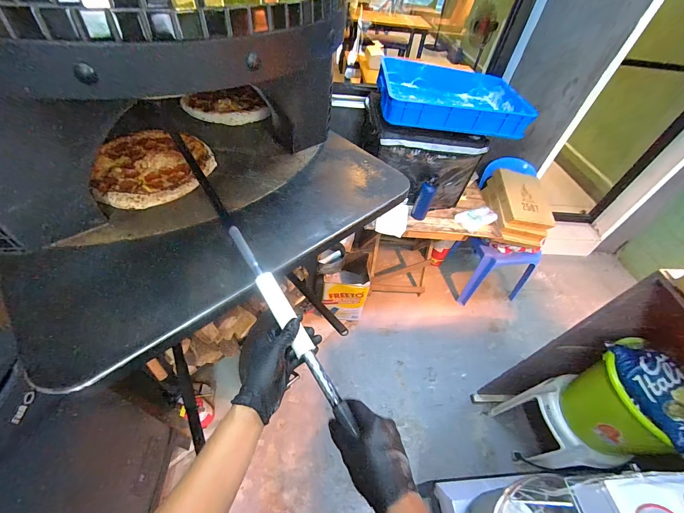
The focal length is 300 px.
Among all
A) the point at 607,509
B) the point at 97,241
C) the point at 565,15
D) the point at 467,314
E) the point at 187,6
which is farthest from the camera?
the point at 467,314

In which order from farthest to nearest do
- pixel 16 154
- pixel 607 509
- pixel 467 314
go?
pixel 467 314 → pixel 607 509 → pixel 16 154

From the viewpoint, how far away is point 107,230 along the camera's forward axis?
0.578m

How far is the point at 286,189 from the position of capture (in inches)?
28.37

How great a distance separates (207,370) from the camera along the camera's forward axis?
135.6 cm

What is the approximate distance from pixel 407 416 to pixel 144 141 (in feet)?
4.918

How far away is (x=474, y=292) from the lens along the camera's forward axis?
1849 mm

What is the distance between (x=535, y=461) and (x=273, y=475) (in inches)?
45.58

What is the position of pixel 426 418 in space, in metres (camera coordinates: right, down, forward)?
(0.407, 0.777, 1.431)

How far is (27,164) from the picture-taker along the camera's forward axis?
1.487ft

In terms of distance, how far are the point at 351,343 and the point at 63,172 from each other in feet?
4.571

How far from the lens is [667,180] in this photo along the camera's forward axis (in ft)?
6.150

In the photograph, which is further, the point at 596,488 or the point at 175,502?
the point at 596,488

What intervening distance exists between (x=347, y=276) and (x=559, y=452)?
1156 mm

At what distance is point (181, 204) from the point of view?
0.663 m

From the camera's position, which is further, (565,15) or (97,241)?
(565,15)

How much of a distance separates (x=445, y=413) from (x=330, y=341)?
2.238 ft

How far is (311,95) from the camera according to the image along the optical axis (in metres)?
0.732

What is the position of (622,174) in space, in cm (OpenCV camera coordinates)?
(200.4, -58.4, 212.8)

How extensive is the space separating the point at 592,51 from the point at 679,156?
1.156m

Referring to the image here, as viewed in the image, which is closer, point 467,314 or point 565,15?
point 565,15

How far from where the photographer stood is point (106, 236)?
56.6 cm

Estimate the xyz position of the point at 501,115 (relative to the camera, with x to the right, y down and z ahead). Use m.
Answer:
(0.617, -0.544, 1.152)
